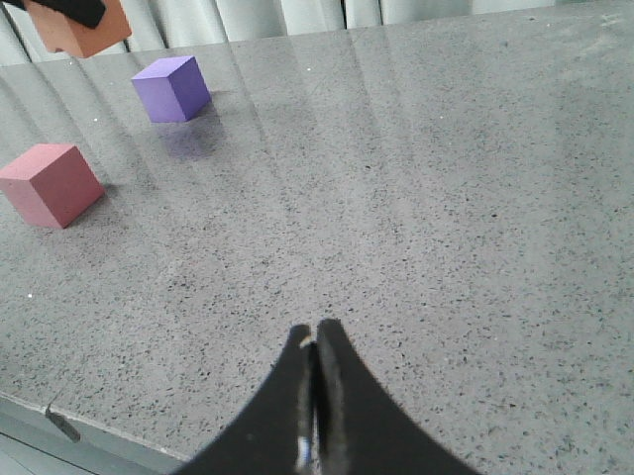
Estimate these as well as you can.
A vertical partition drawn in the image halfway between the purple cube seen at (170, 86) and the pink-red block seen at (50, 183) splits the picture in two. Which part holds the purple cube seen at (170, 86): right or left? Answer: right
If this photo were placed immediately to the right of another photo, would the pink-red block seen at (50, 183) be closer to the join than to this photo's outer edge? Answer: yes
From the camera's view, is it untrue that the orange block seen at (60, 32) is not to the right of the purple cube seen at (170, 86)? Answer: no
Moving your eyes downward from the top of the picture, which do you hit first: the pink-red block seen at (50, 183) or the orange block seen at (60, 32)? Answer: the orange block
